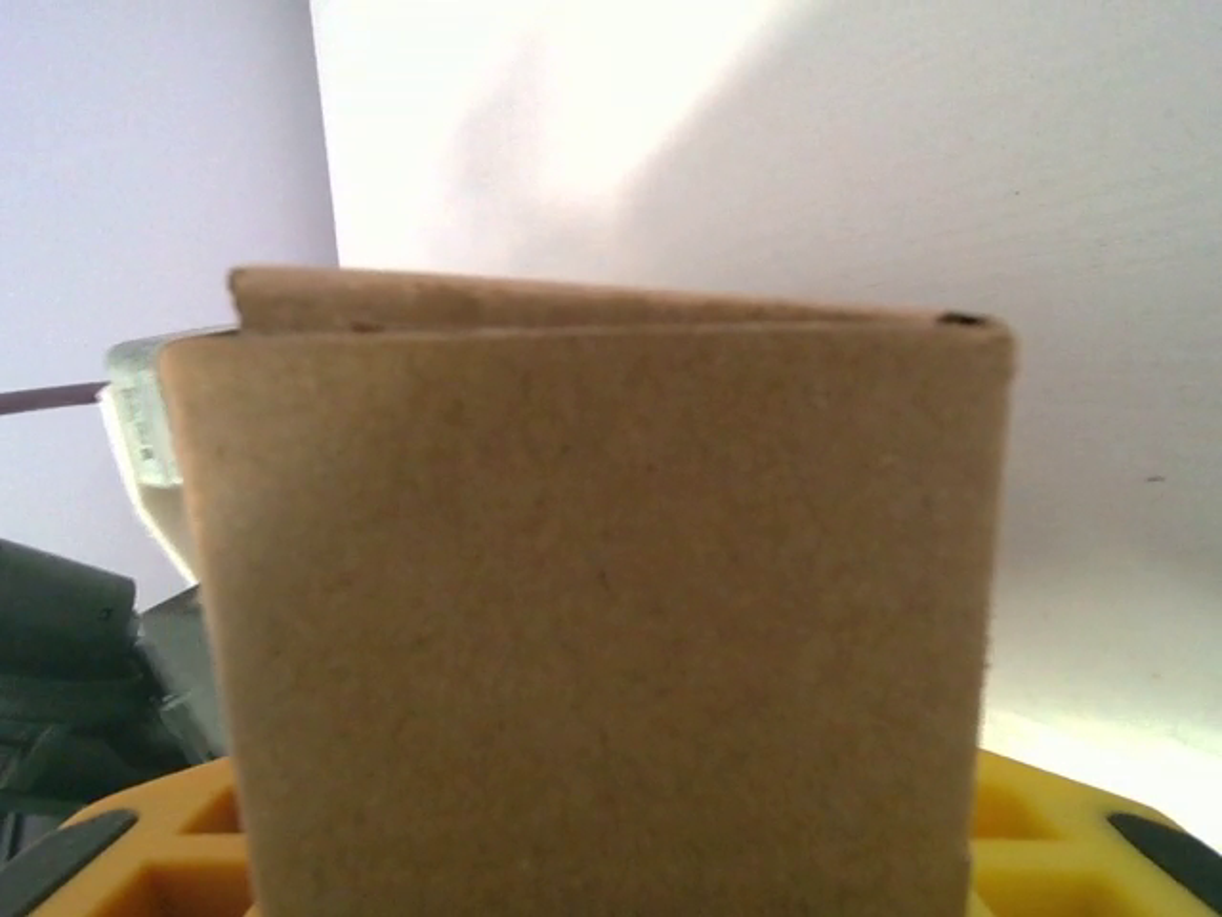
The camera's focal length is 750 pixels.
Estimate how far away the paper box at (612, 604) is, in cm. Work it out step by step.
Actual size ~ 5.6 cm
Edge pixels: (202, 588), (988, 619)
Apparent size = sqrt((988 - 202)**2 + (619 - 588)**2) = 787 px
Distance from the camera = focal length * actual size / apparent size = 750 * 5.6 / 787 = 5.3 cm
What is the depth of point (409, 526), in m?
0.051
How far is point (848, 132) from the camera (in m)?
0.152
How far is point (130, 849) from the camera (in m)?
0.062
